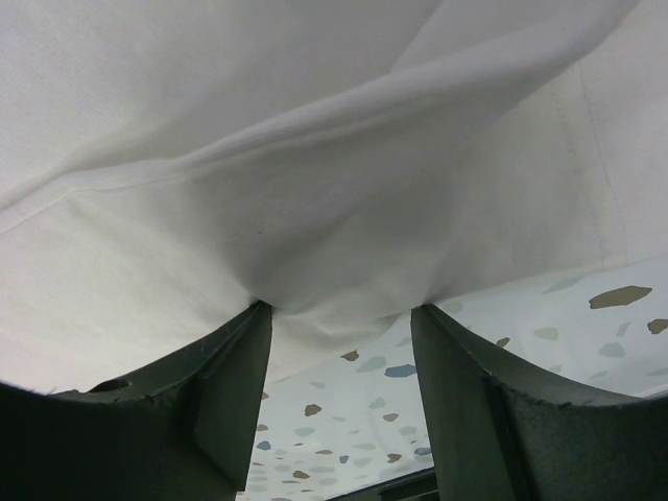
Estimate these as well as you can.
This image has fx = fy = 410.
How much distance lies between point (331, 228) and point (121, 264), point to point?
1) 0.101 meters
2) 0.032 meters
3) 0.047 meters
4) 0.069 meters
4) 0.069 meters

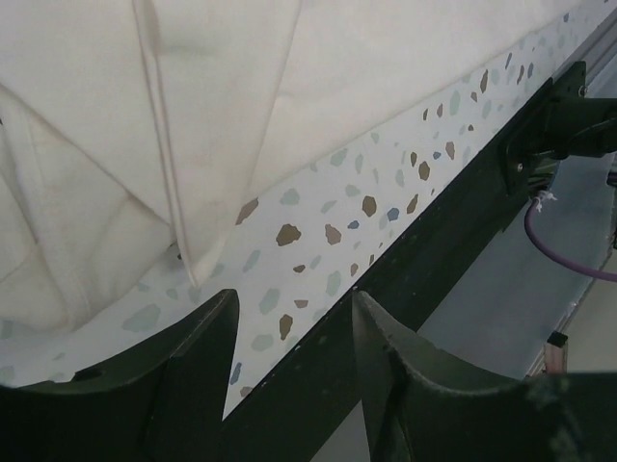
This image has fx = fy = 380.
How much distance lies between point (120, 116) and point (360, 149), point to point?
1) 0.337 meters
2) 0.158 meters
2) 0.158 meters

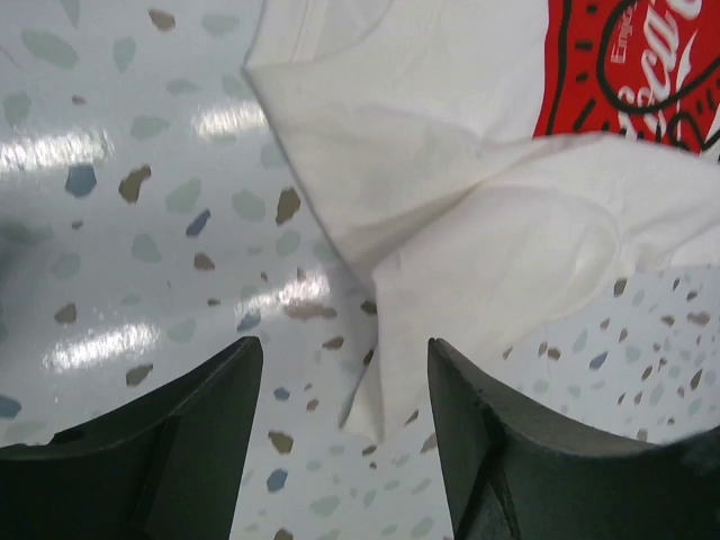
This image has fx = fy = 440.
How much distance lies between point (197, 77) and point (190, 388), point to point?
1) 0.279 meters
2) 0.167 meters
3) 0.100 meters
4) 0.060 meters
2) 0.167 meters

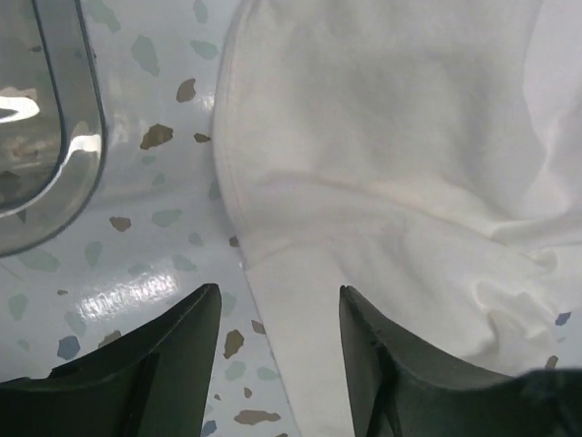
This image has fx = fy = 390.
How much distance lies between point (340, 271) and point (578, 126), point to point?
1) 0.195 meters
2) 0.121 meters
1) 0.195 meters

